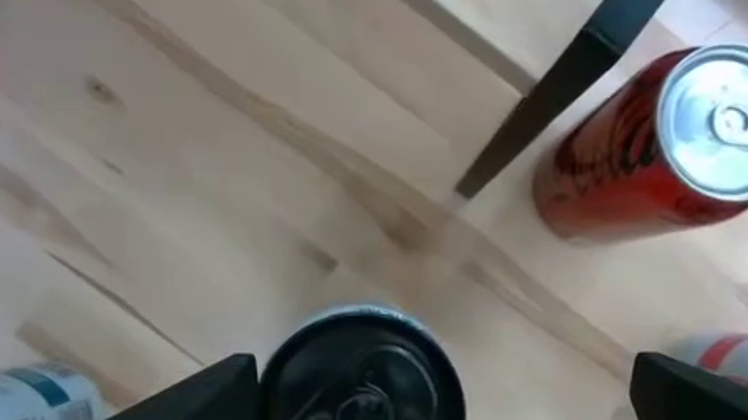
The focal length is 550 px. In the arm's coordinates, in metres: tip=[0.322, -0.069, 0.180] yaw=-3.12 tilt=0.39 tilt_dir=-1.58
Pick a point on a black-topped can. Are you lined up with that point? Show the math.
Black-topped can: at (360, 415)
Spot straight below the gripper: (445, 364)
Error right in the picture ~ -0.021 m
Error up in the picture ~ -0.014 m
Picture right, in the arm's axes = (cos(yaw), sin(yaw)) = (cos(-3.12), sin(-3.12)) = (-1.000, -0.022)
Picture up, in the arm's axes = (-sin(yaw), cos(yaw)) = (0.022, -1.000)
Move = error right * picture right + error up * picture up = -0.021 * (-1.000, -0.022) + (-0.014) * (0.022, -1.000) = (0.021, 0.014) m
Target = tip + move = (0.322, -0.069) + (0.021, 0.014) = (0.343, -0.055) m
Distance to move = sqrt(0.021**2 + 0.014**2) = 0.025 m
Lined up (within 0.02 m)? 0.025 >= 0.02, so no
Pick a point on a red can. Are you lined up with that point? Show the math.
Red can: at (686, 131)
Spot straight below the gripper: (445, 364)
Error right in the picture ~ 0.085 m
Error up in the picture ~ 0.073 m
Picture right, in the arm's axes = (cos(yaw), sin(yaw)) = (cos(-3.12), sin(-3.12)) = (-1.000, -0.022)
Picture up, in the arm's axes = (-sin(yaw), cos(yaw)) = (0.022, -1.000)
Move = error right * picture right + error up * picture up = 0.085 * (-1.000, -0.022) + 0.073 * (0.022, -1.000) = (-0.083, -0.075) m
Target = tip + move = (0.322, -0.069) + (-0.083, -0.075) = (0.239, -0.144) m
Distance to move = sqrt((-0.083)**2 + (-0.075)**2) = 0.112 m
Lined up (within 0.02 m)? 0.112 >= 0.02, so no
